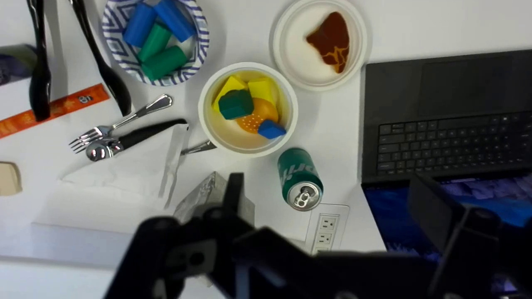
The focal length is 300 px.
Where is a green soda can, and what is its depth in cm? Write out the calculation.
Position in the image: (296, 165)
Edges: (281, 187), (317, 171)
Apparent span = √((317 − 281)² + (187 − 171)²) = 39 px
Real span ≈ 6.3 cm
Distance = focal length × real span / apparent span = 300 × 6.3 / 39 = 48.5 cm
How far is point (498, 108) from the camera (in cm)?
55.7
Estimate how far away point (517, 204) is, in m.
0.53
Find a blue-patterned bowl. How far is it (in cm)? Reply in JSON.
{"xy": [202, 46], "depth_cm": 45.3}
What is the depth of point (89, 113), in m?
0.53
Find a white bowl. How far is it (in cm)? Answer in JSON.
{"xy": [207, 125], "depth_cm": 48.6}
